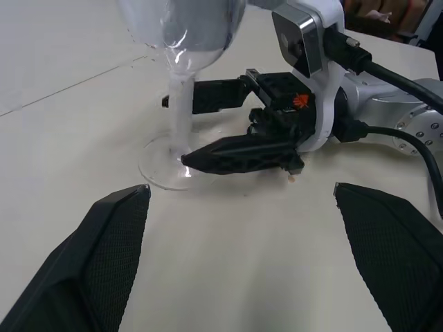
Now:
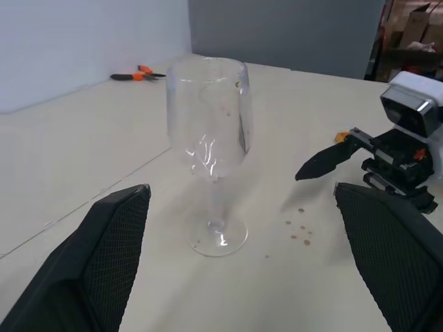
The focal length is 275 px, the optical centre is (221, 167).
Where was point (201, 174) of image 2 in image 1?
[164, 65]
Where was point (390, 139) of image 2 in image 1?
moved
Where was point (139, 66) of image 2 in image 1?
out of view
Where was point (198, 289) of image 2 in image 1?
[155, 230]
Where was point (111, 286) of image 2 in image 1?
on the gripper
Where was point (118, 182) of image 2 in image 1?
[40, 98]
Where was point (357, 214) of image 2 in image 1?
on the gripper
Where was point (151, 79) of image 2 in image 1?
out of view
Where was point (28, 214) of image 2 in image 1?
out of view
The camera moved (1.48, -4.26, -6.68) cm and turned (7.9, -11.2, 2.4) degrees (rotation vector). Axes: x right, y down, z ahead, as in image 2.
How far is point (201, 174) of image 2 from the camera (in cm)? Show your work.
Match in image 1: (164, 65)
Lens distortion: small
Corrected for the turn = (164, 65) rotated by (-7.9, 11.2, -2.4) degrees = (217, 109)
Parallax in y = 109 - 174 = -65 px
Pixels from centre = 109 - 167 = -58 px
Depth = (focal length * move down - pixels from centre * move ahead) / parallax = (275 * (-4.26) - (-58) * (-6.68)) / (-65) = (-1171.5 - 387.44) / (-65) = -1558.94 / (-65) = 24.0 cm
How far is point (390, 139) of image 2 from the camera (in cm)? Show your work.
Match in image 1: it moved, so can't triangulate
Depth ~ 26.4 cm
